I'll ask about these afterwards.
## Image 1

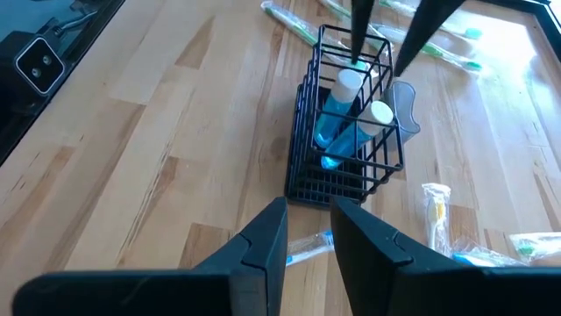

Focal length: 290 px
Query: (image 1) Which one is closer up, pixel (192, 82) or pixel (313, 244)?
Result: pixel (313, 244)
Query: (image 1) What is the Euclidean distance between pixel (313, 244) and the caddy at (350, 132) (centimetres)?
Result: 11.2
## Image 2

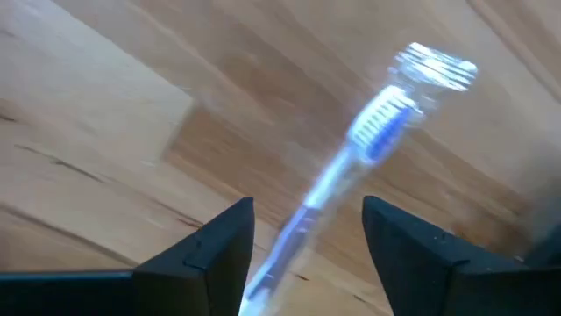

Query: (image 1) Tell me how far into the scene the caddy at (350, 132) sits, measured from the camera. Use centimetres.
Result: 24.8
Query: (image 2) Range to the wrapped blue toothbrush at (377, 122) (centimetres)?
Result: 12.4
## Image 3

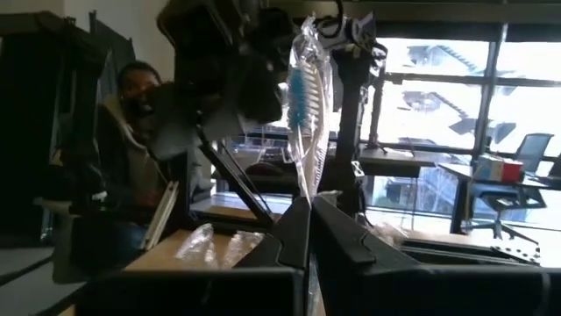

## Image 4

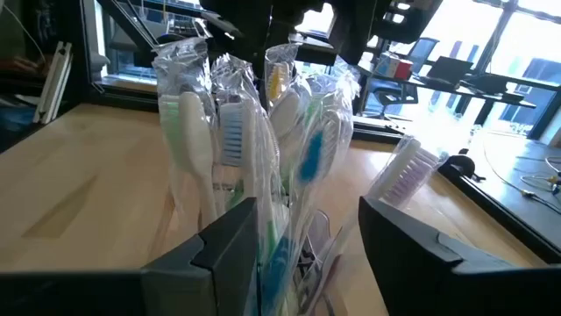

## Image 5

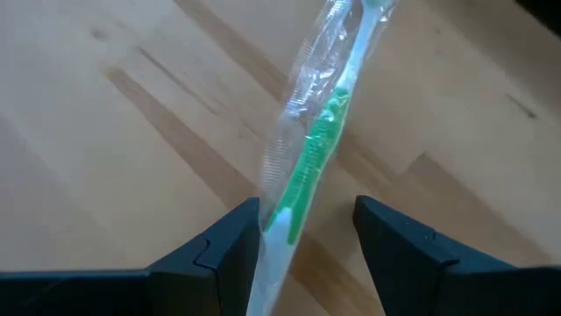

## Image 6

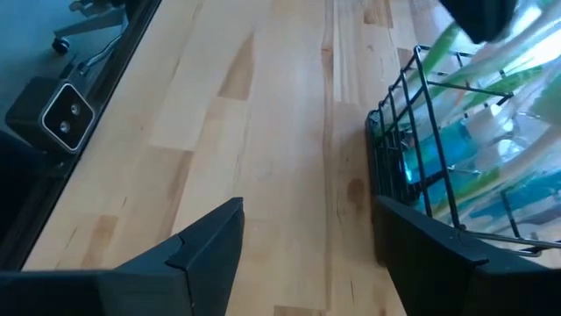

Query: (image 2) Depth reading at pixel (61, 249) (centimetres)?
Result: 13.5
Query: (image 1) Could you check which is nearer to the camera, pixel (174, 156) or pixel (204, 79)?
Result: pixel (174, 156)
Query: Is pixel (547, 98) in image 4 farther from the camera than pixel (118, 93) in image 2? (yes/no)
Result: Yes.
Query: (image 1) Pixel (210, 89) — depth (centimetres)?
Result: 34.5
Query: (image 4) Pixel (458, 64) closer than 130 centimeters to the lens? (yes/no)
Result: No.
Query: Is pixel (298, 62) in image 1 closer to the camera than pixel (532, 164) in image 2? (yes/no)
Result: No.
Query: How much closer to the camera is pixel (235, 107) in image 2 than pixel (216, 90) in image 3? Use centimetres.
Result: 11.5
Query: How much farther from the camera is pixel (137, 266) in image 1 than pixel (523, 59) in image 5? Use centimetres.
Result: 13.5
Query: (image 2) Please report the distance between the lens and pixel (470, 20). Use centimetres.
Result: 12.4
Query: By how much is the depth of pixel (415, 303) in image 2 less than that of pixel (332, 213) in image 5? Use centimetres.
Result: 3.4
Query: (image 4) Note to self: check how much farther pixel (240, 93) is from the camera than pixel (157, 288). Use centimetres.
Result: 8.5
